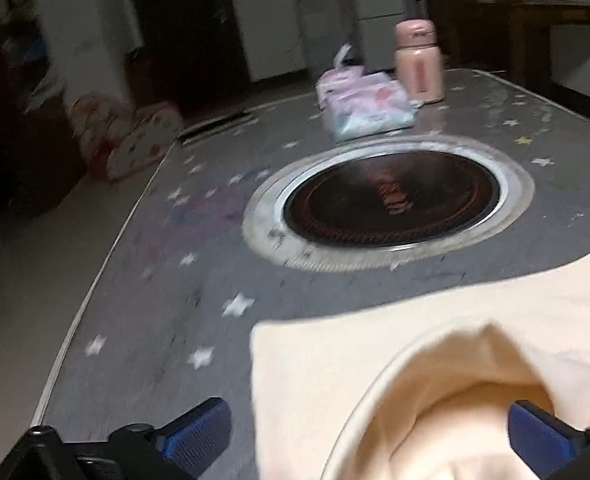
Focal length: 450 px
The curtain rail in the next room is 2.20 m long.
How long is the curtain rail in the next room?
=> The curtain rail in the next room is 2.20 m long.
how far between the grey star-print table at <159, 294> and the tissue pack at <368, 105>
=> 399 millimeters.
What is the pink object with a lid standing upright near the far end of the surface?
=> A pink bottle
The cream garment at <488, 371> closer than the round inset hot plate at <389, 201>?
=> Yes.
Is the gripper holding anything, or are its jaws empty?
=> Its jaws look empty
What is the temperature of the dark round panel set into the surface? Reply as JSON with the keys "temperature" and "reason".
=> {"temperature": null, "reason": "The photo can't show how hot or cold the panel is."}
